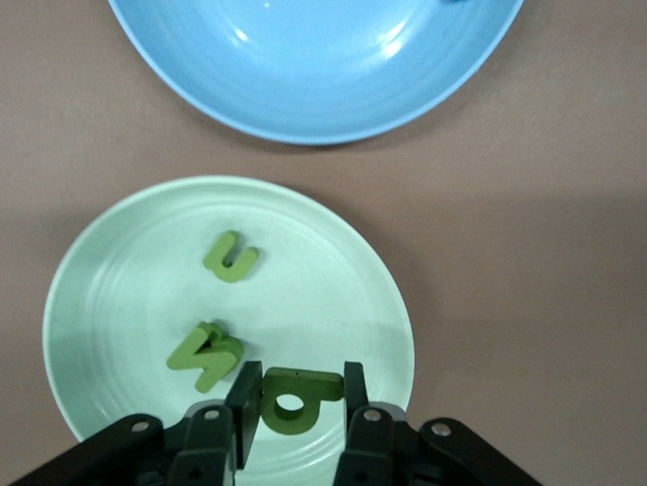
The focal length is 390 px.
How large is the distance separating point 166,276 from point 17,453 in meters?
0.165

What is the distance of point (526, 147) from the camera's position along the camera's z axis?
205 millimetres

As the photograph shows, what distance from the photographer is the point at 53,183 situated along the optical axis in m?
0.217

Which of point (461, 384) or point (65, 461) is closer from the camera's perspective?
point (65, 461)

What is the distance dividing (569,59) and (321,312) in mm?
183

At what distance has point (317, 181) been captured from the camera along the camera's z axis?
0.212 metres

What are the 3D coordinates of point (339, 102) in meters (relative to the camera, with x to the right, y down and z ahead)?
(0.006, -0.072, 0.194)

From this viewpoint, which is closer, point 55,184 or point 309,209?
point 309,209

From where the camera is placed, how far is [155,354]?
0.231 metres

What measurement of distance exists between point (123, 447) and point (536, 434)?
23.8 centimetres

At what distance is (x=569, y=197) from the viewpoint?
0.210 metres

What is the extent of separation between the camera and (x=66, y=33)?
0.658 ft

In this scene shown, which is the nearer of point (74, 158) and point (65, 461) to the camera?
point (65, 461)

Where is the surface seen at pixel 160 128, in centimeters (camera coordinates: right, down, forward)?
(-8.9, -6.4, 20.9)

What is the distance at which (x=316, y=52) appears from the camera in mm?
195

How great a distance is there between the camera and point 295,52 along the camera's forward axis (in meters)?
0.195

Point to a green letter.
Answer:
(292, 401)

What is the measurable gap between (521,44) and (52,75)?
243 millimetres
